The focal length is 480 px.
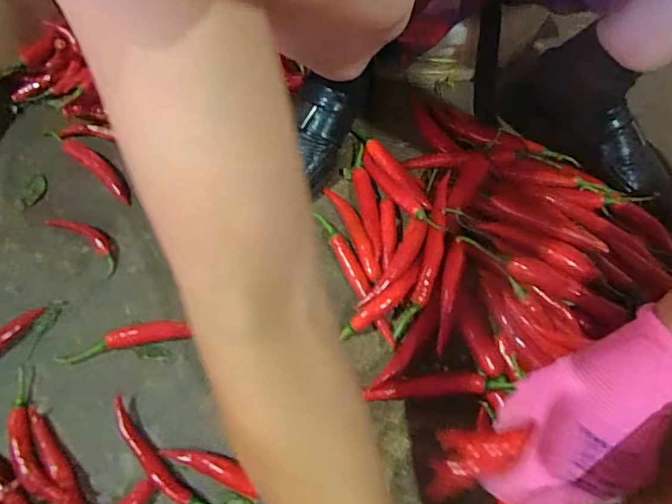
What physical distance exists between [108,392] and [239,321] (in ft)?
1.113

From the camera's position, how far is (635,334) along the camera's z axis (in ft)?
0.953

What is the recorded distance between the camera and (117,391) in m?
0.470

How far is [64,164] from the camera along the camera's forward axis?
59.4 cm

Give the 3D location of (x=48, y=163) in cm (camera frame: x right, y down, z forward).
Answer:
(-35.9, -11.1, 58.8)

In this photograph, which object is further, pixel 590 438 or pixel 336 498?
pixel 590 438

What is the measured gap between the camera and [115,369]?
478mm

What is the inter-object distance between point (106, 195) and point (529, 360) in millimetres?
520

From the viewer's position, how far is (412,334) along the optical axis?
1.539 feet

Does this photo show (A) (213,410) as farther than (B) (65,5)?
Yes

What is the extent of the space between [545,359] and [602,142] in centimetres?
25.5

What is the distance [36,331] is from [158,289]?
12.9 centimetres

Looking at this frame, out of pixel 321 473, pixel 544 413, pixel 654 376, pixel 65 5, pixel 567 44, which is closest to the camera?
pixel 65 5

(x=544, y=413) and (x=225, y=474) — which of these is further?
(x=225, y=474)

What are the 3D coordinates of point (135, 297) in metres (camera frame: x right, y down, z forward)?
(-0.217, 0.049, 0.510)

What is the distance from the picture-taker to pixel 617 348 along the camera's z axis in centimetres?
29.5

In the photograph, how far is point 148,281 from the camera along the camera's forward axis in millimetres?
520

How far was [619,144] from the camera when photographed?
1.690 feet

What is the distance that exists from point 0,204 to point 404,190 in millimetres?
482

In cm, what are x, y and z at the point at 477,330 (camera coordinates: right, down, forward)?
(13.5, 7.5, 45.9)

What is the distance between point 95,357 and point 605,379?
0.451 metres

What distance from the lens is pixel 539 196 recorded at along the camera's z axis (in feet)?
1.712

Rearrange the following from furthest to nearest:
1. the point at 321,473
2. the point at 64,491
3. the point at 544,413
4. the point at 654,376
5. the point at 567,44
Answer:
the point at 567,44, the point at 64,491, the point at 544,413, the point at 654,376, the point at 321,473
